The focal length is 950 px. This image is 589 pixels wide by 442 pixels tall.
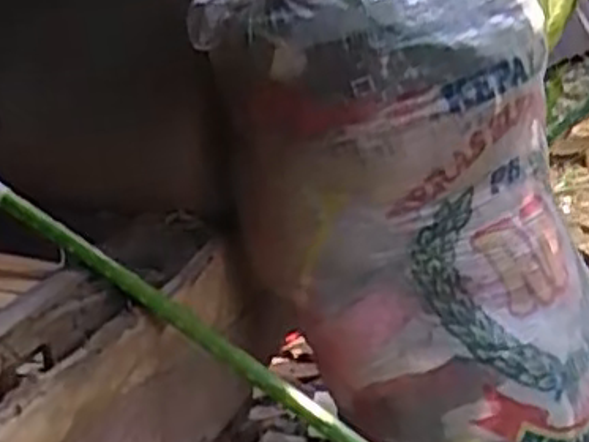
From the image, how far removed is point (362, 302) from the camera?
987 mm

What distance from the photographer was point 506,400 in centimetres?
96.9

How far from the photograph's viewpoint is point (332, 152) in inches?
35.73

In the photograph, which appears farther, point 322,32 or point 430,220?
point 430,220

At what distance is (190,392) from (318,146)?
1.019 ft

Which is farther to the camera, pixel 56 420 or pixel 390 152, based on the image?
pixel 390 152

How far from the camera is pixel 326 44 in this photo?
2.741ft

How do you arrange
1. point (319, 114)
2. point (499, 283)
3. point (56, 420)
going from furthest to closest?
1. point (499, 283)
2. point (319, 114)
3. point (56, 420)

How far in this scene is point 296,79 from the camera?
2.854 ft

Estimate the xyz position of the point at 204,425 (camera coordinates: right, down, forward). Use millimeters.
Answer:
(-101, 230, 1065)

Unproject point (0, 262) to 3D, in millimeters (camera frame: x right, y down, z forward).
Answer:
(-296, 42, 963)

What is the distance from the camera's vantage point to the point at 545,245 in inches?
40.33

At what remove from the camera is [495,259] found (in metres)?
0.990

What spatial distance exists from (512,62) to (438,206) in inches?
6.22

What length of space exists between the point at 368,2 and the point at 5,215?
1.368 feet

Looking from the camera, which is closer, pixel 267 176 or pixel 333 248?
pixel 333 248

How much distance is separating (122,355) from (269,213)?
310mm

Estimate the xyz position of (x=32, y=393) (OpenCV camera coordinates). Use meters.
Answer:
(-0.220, 0.145, 0.797)

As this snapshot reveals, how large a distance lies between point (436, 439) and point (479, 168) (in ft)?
0.957

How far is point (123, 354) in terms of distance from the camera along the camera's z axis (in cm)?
88.6

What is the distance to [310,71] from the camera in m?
0.849

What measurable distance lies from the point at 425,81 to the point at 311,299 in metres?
0.274

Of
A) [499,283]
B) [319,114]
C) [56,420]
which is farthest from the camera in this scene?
[499,283]
